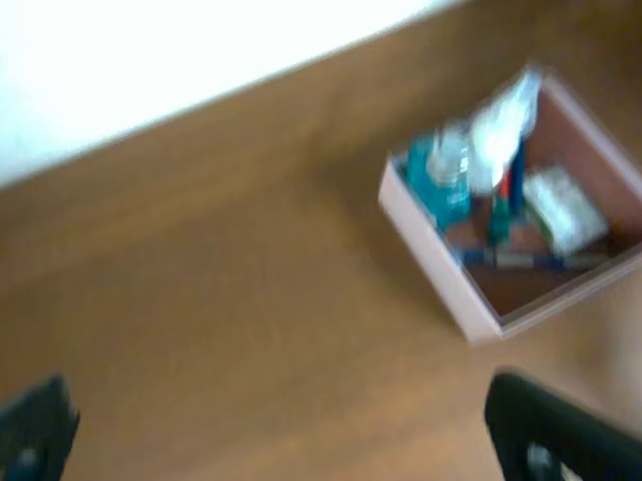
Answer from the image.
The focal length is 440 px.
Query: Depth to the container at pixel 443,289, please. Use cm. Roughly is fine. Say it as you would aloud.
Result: Forty-seven centimetres
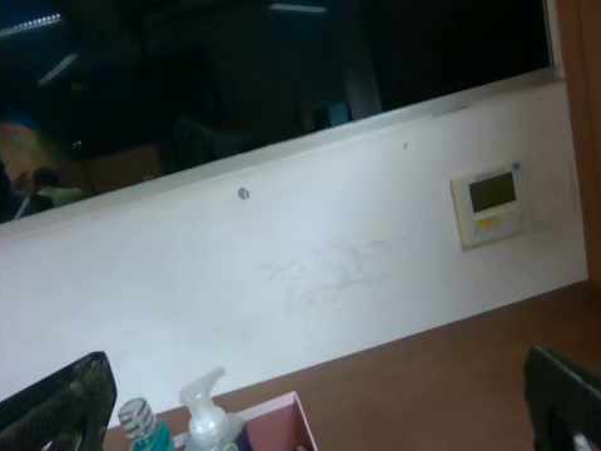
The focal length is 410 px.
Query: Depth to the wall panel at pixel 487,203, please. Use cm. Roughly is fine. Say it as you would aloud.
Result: Sixty-nine centimetres
